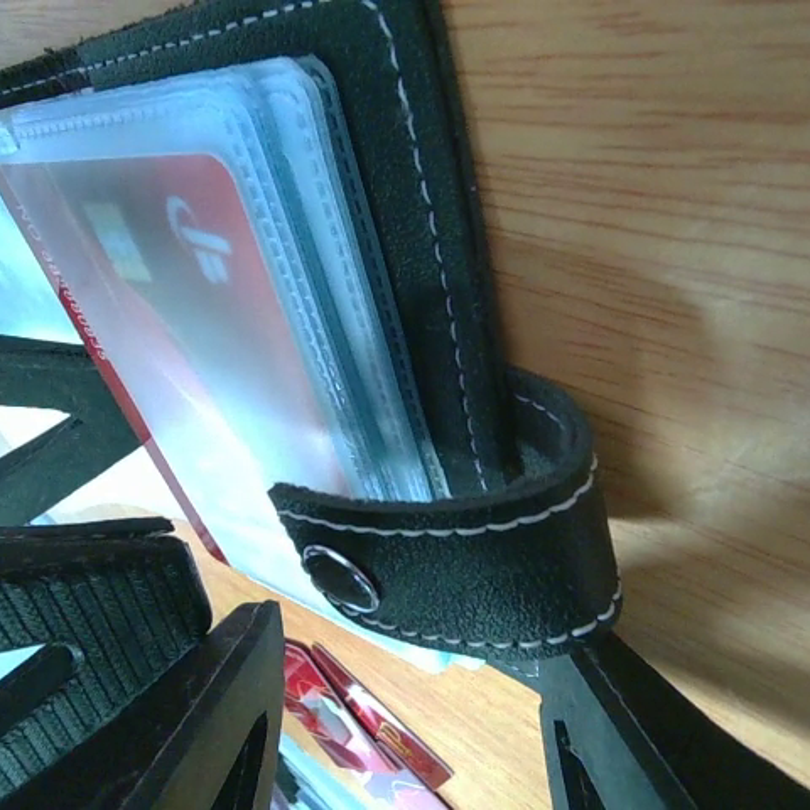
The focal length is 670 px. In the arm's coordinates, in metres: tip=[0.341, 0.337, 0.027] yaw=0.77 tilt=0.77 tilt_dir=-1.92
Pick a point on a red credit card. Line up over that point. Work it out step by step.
Red credit card: pixel (383, 726)
Spot straight below the gripper: (473, 569)
Offset right in the image ≈ -0.025 m
Offset up in the image ≈ -0.115 m
Image right, in the arm's axes = (cos(yaw), sin(yaw)) = (cos(0.77), sin(0.77)) = (0.718, 0.696)
Image up, in the arm's axes = (-sin(yaw), cos(yaw)) = (-0.696, 0.718)
Move = offset right × image right + offset up × image up = -0.025 × (0.718, 0.696) + (-0.115) × (-0.696, 0.718) = (0.062, -0.100) m
Target = tip + move = (0.341, 0.337) + (0.062, -0.100) = (0.403, 0.237) m
Distance to move = √(0.062² + (-0.100)²) = 0.118 m
Lined up to begin with (within 0.02 m)? 0.118 ≥ 0.02, so no
